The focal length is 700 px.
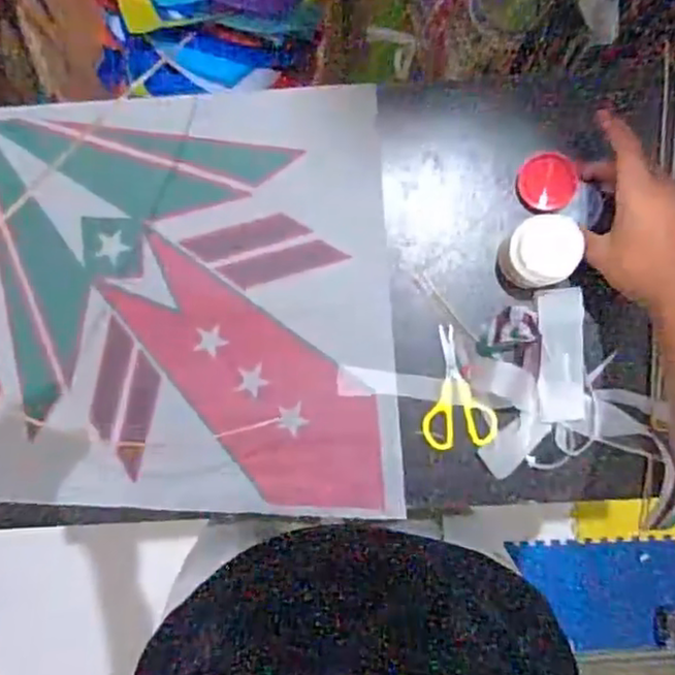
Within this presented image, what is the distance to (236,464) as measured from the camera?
0.67m

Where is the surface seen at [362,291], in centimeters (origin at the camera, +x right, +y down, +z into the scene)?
(2.4, -4.3, 65.7)

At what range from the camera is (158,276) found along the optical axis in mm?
661

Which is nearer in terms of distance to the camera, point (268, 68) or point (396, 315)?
point (396, 315)

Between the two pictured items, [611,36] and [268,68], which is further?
[268,68]

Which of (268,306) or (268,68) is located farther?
(268,68)

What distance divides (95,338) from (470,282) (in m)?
0.36

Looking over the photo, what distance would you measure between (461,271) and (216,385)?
25.3 cm

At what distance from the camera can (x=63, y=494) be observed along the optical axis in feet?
2.17

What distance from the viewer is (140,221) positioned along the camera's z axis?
661mm

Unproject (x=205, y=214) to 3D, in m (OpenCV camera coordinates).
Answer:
(-0.124, -0.116, 0.663)

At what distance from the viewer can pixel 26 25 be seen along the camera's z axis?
3.180 feet

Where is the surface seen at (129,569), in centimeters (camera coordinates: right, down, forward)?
(-42.5, 47.3, 143.6)

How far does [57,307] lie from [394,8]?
77.8 centimetres

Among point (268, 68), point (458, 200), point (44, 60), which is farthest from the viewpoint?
point (268, 68)

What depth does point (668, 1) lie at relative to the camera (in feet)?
2.24

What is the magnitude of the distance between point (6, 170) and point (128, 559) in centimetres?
99.6

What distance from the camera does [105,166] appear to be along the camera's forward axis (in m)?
0.66

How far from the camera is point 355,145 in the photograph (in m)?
0.66

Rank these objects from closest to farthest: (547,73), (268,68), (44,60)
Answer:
(547,73)
(44,60)
(268,68)

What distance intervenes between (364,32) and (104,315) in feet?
2.45

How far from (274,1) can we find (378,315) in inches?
30.02

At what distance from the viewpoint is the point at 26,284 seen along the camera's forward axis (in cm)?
66.5
